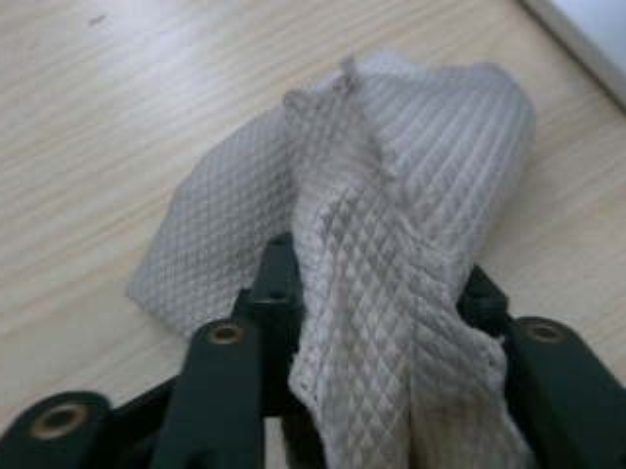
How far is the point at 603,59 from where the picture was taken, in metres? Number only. 0.144
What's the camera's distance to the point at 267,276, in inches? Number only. 3.3
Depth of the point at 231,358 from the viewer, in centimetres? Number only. 6.5
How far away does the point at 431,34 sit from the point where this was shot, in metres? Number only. 0.178
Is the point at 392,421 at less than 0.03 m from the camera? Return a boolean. false
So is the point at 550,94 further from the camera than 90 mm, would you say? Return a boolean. true
